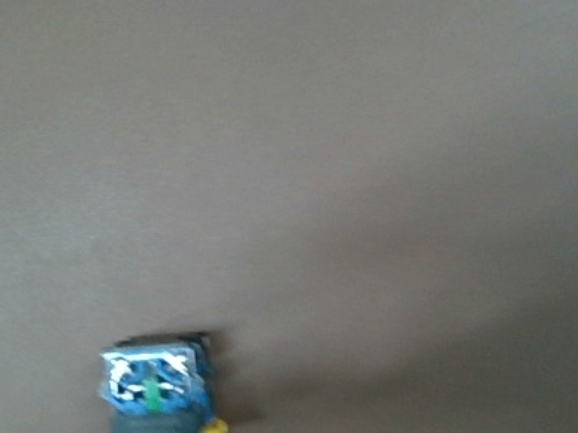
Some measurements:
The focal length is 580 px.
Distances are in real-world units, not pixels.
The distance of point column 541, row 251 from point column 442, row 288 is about four centimetres.
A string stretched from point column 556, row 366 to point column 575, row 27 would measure thirteen centimetres.
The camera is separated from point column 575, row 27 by twenty-two centimetres.
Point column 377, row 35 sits twenty-two centimetres from the camera.
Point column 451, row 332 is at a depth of twenty-two centimetres.
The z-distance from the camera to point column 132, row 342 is twenty-two centimetres.
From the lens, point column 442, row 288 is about twenty-two centimetres away.
